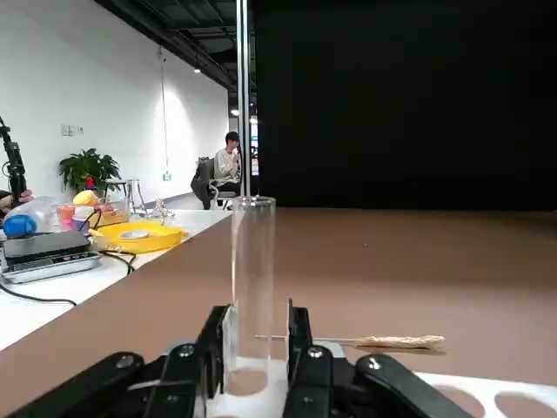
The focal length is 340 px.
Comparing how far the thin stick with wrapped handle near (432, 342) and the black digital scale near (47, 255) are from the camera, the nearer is the thin stick with wrapped handle.
